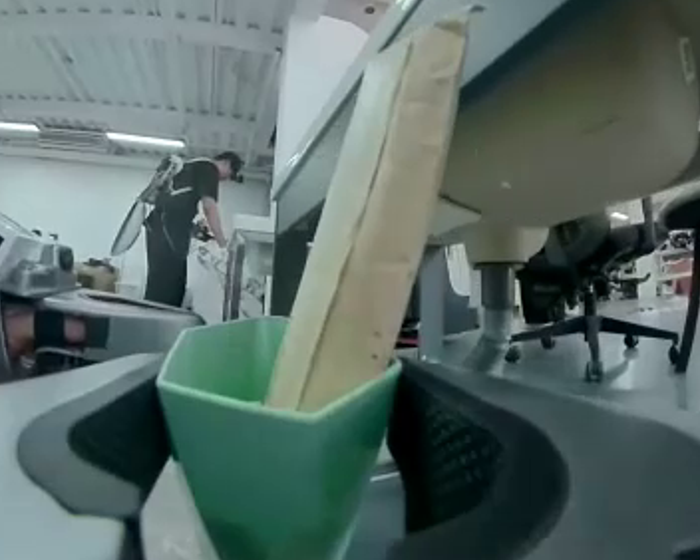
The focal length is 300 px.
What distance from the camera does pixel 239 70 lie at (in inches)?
102.14

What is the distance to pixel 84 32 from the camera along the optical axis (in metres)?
1.432

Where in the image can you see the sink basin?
(587, 128)

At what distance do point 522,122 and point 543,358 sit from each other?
1343 mm

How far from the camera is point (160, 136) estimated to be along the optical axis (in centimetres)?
337.6

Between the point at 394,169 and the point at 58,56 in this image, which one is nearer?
the point at 394,169

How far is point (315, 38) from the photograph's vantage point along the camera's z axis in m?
1.848

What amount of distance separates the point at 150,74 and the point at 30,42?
1.472m

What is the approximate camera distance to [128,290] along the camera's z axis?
395.6cm

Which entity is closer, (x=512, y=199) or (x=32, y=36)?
(x=512, y=199)

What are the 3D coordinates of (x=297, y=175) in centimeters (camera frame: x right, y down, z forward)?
(-7.4, -15.1, 41.4)

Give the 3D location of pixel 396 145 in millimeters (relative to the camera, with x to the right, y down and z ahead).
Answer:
(12, -32, 69)

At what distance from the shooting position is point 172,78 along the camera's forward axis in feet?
8.400

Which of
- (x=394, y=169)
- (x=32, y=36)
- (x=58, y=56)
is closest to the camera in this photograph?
(x=394, y=169)

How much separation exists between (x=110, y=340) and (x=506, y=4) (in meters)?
0.263

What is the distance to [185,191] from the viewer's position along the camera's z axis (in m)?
1.749

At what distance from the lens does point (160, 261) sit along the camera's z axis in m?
1.733

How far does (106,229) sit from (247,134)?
2.771 meters
